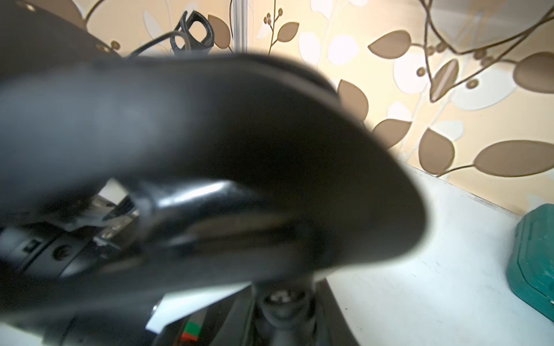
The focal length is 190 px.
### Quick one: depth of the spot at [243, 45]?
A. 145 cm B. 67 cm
B. 67 cm

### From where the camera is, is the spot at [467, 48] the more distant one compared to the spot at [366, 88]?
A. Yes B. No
B. No

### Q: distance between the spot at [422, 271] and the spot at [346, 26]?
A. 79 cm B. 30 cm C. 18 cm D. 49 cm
D. 49 cm

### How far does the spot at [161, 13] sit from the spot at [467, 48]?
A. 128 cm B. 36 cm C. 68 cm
C. 68 cm

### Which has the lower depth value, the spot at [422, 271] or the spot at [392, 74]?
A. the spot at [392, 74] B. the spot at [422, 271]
B. the spot at [422, 271]

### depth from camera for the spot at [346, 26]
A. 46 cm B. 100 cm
A. 46 cm

